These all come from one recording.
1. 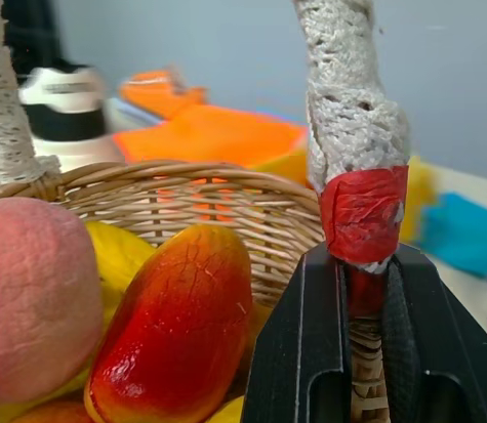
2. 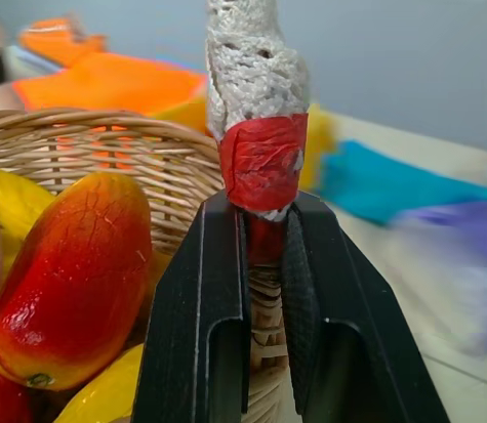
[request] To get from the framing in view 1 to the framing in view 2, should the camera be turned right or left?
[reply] right
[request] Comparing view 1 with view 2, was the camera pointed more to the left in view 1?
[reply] yes
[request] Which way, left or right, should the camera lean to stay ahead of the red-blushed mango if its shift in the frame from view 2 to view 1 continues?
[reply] right
